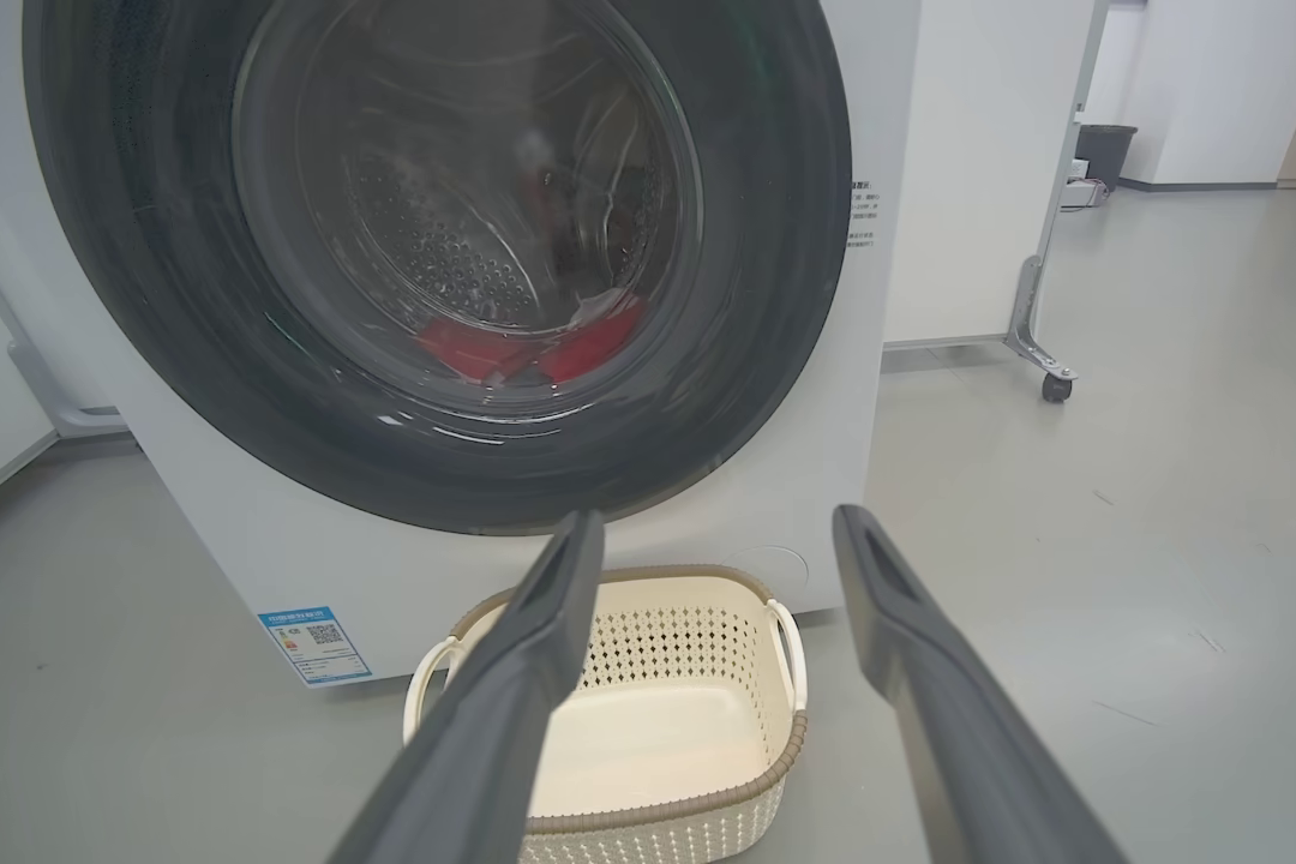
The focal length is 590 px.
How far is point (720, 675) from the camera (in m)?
0.61
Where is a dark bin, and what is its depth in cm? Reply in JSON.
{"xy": [1105, 139], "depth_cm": 269.6}
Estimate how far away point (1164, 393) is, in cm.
117.0
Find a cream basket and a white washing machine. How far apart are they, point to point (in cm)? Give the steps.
Cream basket: pixel (678, 724), depth ≈ 59.0 cm
White washing machine: pixel (454, 247), depth ≈ 46.3 cm
Offset across the image ≈ 46.7 cm
Depth offset = 59.0 - 46.3 = 12.7 cm
Total distance = sqrt(offset across the image^2 + depth offset^2) = sqrt(46.7^2 + 12.7^2) = 48.4 cm
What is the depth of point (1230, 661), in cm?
63.4
